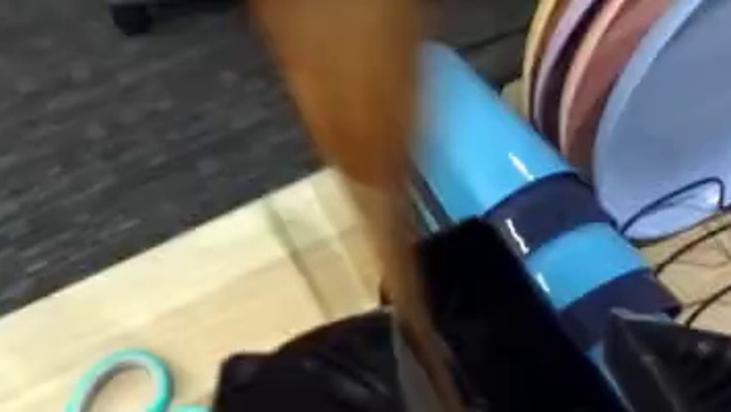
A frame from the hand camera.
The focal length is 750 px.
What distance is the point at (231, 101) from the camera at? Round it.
Along the camera's viewing axis, the point at (231, 101) is 154 centimeters out.
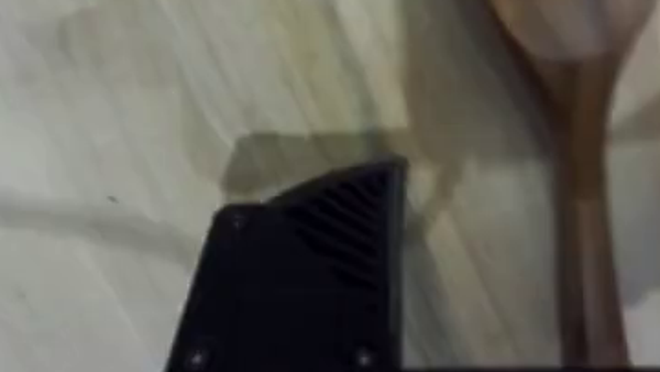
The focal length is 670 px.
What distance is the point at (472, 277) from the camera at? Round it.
Along the camera's viewing axis, the point at (472, 277) is 22 centimeters out.
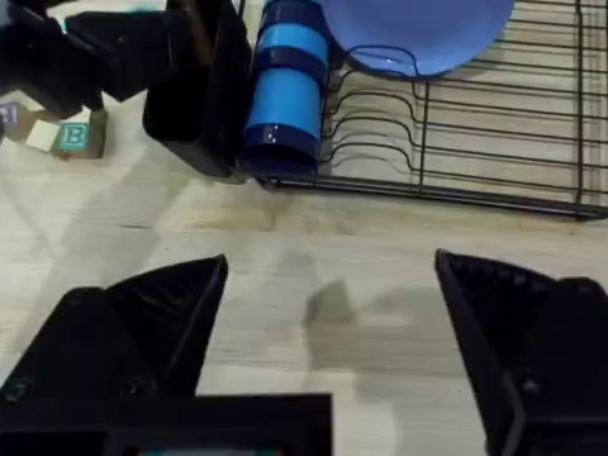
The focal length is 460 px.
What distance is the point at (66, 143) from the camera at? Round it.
Along the camera's viewing axis, the point at (66, 143) is 50 centimeters out.
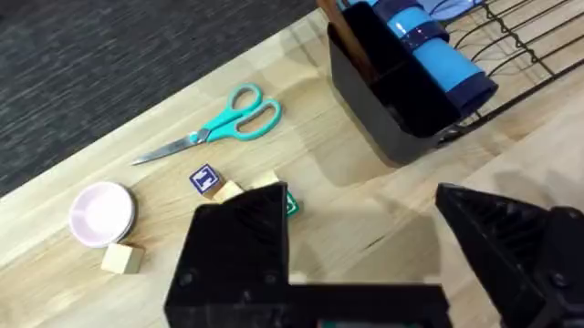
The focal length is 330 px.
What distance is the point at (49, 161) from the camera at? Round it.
Along the camera's viewing axis, the point at (49, 161) is 149 centimeters out.
